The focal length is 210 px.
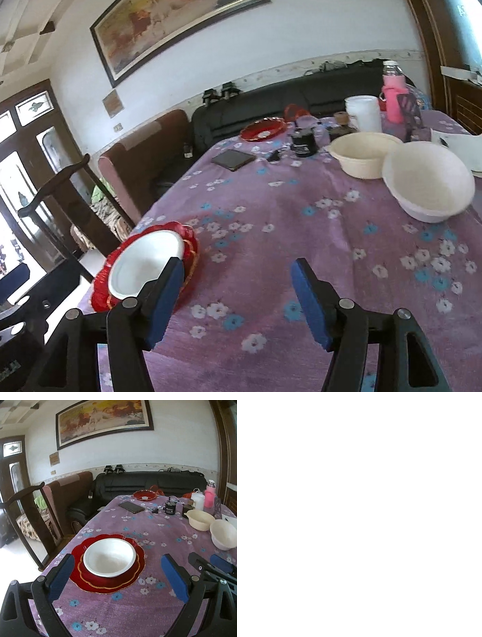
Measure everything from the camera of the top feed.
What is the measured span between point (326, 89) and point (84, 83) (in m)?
2.900

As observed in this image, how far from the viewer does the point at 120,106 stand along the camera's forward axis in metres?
2.065

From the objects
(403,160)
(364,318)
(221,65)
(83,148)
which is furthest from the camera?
(83,148)

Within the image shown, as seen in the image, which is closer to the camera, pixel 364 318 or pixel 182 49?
pixel 364 318

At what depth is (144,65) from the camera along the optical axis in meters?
1.702

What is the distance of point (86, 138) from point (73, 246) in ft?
5.349

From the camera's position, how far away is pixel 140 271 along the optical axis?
11.93 inches

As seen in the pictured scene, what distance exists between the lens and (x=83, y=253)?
217.1cm

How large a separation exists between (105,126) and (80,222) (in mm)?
2242

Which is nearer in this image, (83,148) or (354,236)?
(354,236)

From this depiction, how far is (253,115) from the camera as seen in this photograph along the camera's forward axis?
1.531m

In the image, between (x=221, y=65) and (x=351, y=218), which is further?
(x=221, y=65)

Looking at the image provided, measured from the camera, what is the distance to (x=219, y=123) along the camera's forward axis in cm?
163.2

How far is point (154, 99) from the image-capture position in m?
1.927

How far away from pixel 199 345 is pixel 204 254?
0.151 m

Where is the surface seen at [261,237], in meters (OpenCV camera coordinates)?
(0.031, 0.063, 0.311)

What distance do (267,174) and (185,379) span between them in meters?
0.420

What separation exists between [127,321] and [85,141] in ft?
11.727

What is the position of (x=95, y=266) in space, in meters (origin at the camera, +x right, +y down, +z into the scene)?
(-1.593, 0.753, 1.812)

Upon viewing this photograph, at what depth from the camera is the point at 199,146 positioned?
5.706 feet

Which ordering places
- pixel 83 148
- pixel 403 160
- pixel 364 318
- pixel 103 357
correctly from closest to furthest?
pixel 364 318
pixel 103 357
pixel 403 160
pixel 83 148

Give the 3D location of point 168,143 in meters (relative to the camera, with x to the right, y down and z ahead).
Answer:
(-0.604, -0.438, 1.654)

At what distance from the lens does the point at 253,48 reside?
4.690ft
